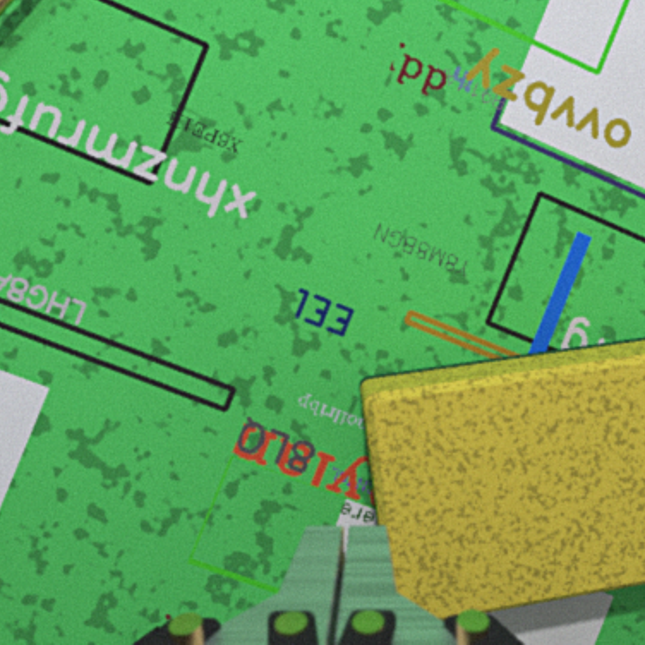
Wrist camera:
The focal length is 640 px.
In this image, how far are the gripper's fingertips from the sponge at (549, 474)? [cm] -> 6.2
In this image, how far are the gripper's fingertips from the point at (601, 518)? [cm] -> 7.4
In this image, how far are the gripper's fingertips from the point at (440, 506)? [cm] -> 4.2
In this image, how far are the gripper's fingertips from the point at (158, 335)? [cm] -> 9.4
